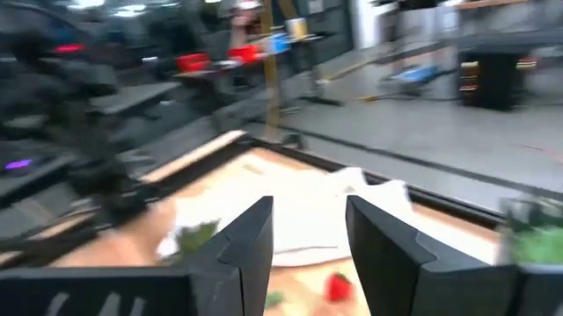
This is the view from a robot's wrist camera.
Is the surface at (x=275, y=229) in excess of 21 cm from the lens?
Yes.
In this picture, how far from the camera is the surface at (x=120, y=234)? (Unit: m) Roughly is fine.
0.61 m or so.
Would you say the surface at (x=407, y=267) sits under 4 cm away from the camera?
No.
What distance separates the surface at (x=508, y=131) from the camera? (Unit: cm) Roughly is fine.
About 215 cm from the camera.
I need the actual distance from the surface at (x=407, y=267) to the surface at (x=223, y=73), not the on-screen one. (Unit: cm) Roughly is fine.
Roughly 292 cm in a straight line.
